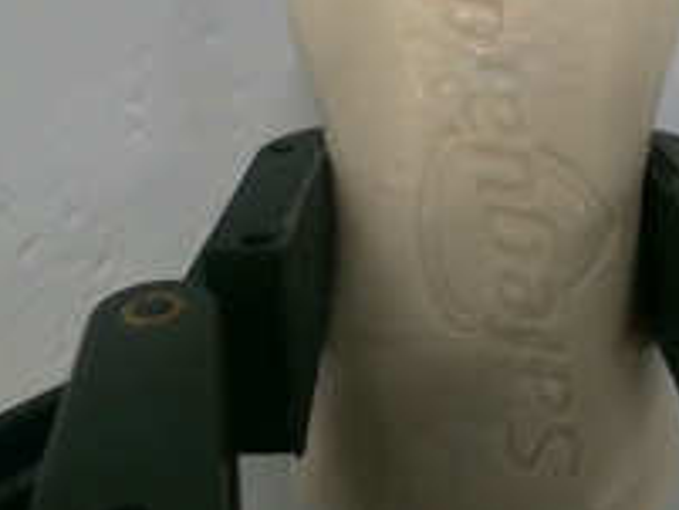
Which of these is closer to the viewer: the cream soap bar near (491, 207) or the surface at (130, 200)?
cream soap bar near (491, 207)

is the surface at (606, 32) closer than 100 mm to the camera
Yes.

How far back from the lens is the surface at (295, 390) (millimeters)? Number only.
82

